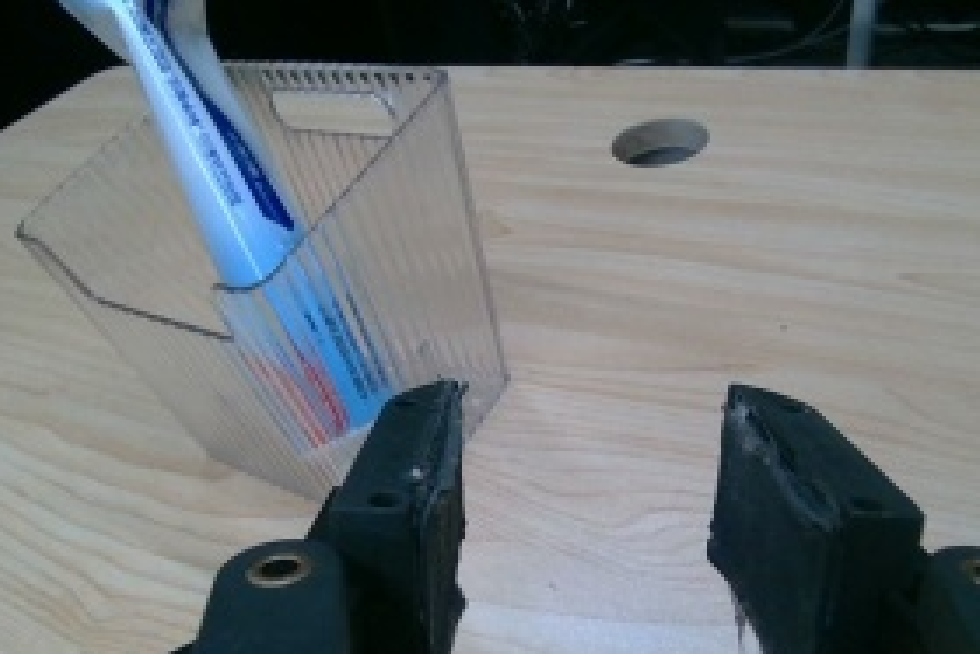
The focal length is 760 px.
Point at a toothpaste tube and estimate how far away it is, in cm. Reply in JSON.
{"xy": [316, 368], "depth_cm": 20.3}
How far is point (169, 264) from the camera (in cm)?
26.3
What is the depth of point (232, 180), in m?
0.219
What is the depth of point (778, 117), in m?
0.385
